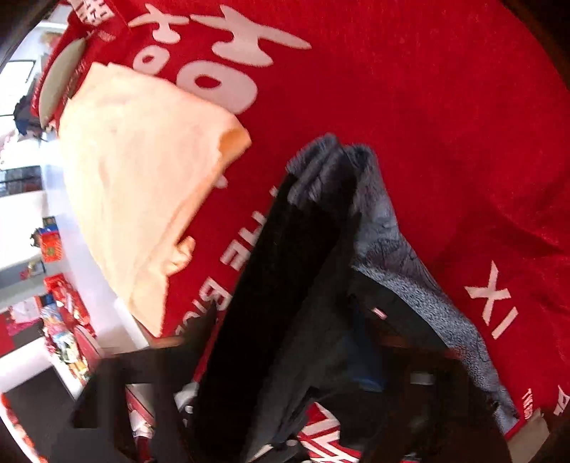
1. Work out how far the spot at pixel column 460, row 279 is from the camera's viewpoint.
The estimated depth of the spot at pixel column 460, row 279 from the camera is 182 millimeters.
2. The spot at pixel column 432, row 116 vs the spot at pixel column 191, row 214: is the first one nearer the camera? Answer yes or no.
yes
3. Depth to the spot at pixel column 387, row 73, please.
The distance between the lens and the spot at pixel column 387, row 73 is 142 millimeters.
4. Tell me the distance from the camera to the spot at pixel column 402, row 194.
The spot at pixel column 402, row 194 appears at a camera distance of 181 millimeters.
